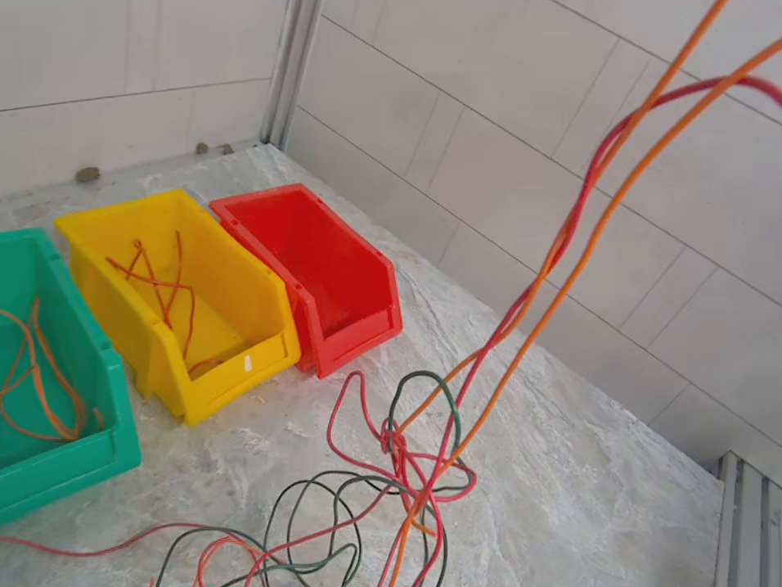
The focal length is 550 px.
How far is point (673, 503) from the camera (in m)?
0.551
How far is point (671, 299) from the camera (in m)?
0.614
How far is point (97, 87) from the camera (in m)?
0.563
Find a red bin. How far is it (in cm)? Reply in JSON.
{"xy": [358, 327], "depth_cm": 50.3}
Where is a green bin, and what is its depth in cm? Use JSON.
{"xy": [24, 493], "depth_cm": 31.9}
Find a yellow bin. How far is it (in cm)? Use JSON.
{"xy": [231, 382], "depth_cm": 41.6}
